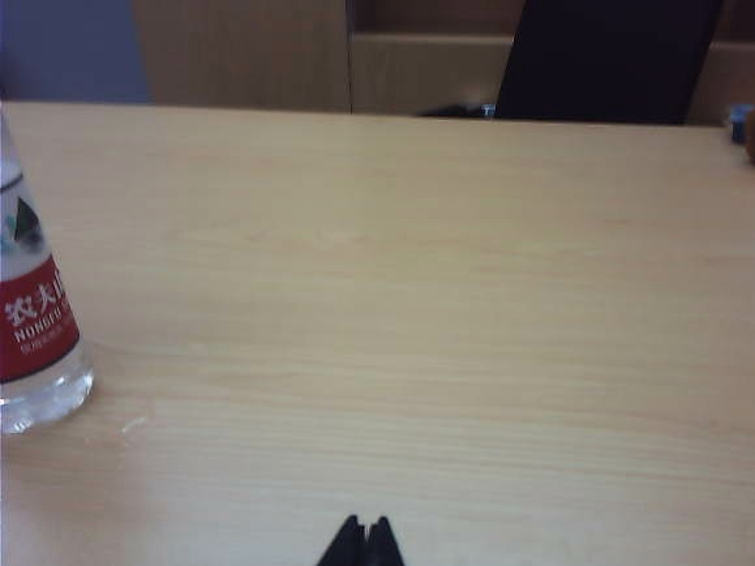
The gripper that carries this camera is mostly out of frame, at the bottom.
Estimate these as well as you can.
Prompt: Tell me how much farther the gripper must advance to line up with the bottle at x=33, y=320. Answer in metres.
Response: 0.172 metres

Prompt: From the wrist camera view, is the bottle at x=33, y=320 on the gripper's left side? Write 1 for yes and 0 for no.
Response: 1

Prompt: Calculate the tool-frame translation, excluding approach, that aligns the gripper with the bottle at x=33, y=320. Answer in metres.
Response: left: 0.180 metres; down: 0.069 metres

